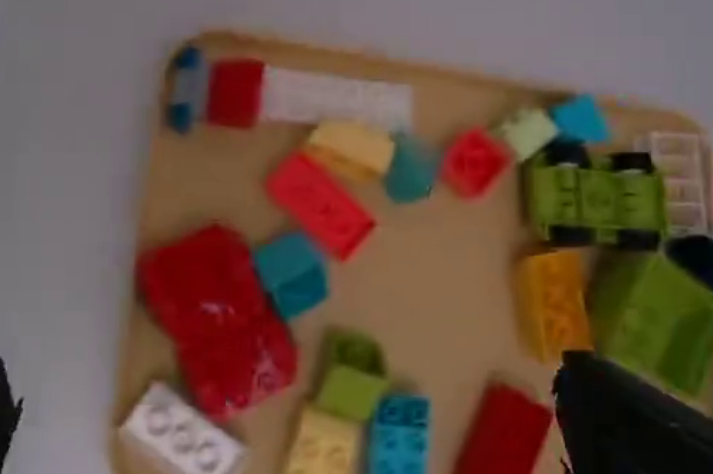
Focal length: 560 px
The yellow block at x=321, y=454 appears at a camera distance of 11.7 inches.
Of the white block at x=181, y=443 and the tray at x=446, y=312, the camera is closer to the white block.
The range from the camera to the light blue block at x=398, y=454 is 12.0 inches.
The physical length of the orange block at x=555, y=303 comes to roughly 2.7 inches.
